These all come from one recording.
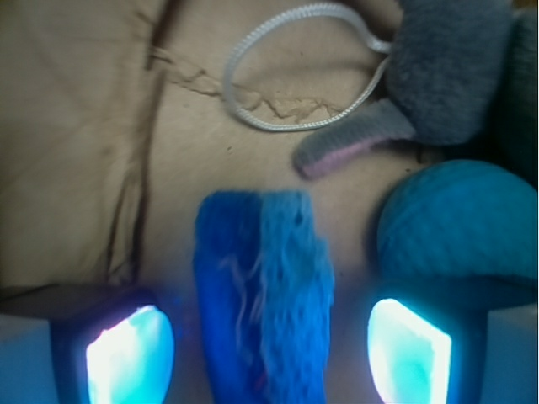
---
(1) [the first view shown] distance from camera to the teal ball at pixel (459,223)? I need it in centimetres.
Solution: About 5.6 cm from the camera.
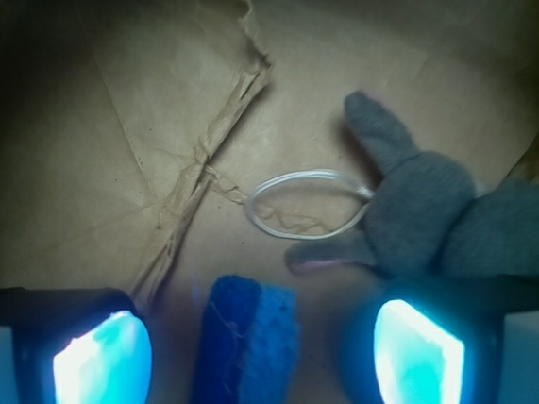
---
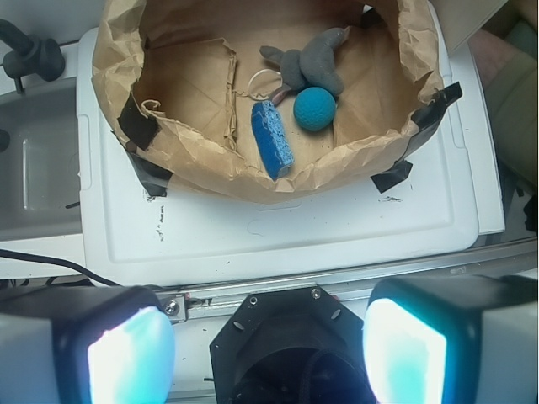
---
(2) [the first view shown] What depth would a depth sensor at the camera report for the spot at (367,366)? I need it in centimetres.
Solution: I'd say 8.1 cm.
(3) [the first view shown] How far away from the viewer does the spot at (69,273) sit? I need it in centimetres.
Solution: It's about 6.3 cm away.
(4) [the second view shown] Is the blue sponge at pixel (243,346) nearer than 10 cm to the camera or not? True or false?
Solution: true
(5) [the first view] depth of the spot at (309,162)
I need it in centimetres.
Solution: Roughly 6.6 cm from the viewpoint.
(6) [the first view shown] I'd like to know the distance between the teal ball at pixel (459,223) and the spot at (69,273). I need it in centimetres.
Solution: About 8.7 cm.
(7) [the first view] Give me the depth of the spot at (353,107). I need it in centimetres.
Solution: Around 7.0 cm.
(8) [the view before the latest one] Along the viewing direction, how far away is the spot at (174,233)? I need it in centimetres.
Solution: 9.8 cm, roughly.
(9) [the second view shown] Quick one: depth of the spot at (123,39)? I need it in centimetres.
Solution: The spot at (123,39) sits about 9.8 cm away.
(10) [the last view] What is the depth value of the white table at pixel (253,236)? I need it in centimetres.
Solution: I'd say 27.4 cm.
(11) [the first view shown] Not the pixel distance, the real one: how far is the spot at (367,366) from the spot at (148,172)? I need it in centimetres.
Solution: Around 8.4 cm.
